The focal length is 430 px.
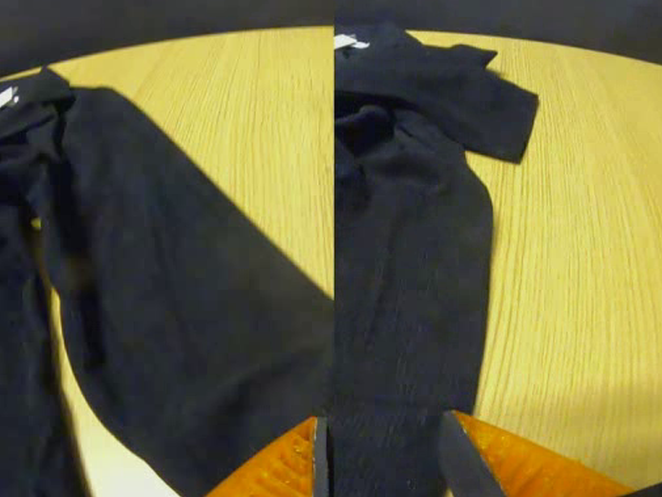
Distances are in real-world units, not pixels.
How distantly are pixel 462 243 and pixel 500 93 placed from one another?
20.5cm

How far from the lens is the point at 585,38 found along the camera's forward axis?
1.663 ft

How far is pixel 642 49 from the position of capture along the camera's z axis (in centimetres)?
46.8

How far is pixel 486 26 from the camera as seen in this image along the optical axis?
570 millimetres

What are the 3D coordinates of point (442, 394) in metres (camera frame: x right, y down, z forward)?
(0.057, 0.082, 0.202)

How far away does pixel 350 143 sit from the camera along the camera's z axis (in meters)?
0.320

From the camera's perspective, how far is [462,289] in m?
0.235

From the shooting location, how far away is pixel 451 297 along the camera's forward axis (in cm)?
23.4

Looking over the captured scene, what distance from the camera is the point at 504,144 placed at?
314 millimetres

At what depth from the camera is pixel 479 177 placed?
11.05 inches

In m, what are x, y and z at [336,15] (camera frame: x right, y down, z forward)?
(0.011, -0.462, 0.652)

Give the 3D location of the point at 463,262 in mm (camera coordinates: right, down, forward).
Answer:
(78, 8, 245)

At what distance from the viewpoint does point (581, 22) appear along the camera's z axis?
0.491 m
